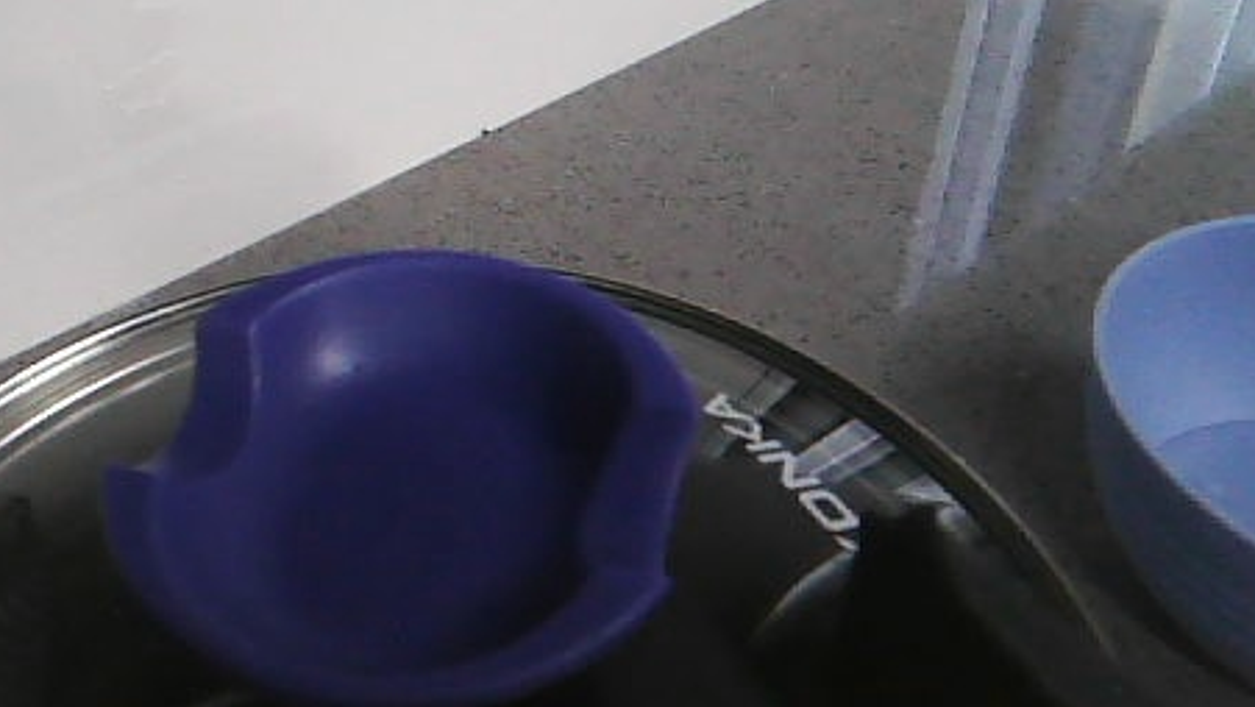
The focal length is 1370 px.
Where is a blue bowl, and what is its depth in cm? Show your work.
Location: (407, 507)
Edges: (177, 438), (670, 530)
Apparent span = √((670 - 177)² + (530 - 438)²) = 502 px
Real span ≈ 5.2 cm
Distance = focal length × real span / apparent span = 1370 × 5.2 / 502 = 14.2 cm
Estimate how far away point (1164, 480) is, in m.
0.314
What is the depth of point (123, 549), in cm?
12.8
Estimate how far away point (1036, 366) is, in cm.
42.9
